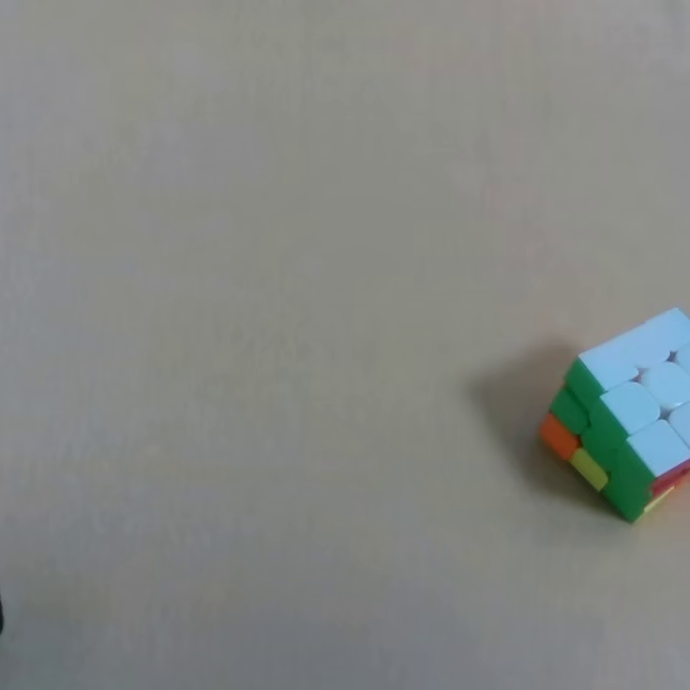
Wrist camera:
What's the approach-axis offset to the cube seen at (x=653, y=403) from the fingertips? 20.0 centimeters.
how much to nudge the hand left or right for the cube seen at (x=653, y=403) 12.4 centimeters to the right.
